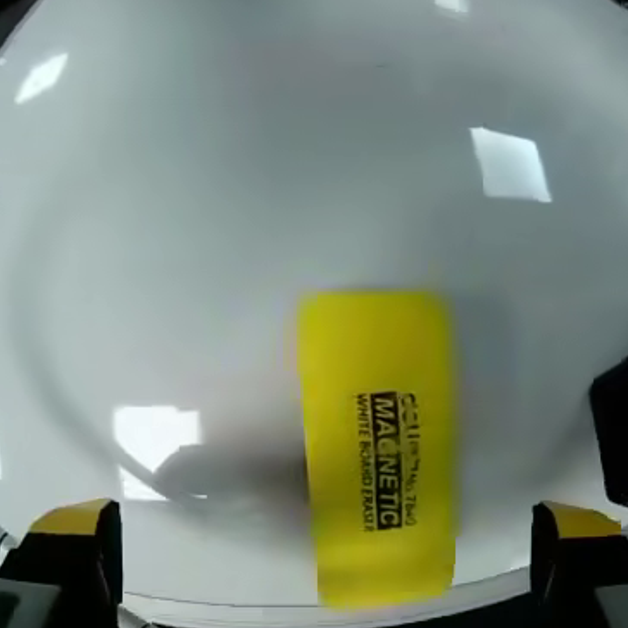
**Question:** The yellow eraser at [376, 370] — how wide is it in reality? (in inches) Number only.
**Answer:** 1.9

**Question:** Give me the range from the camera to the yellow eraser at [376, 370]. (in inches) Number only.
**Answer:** 4.4

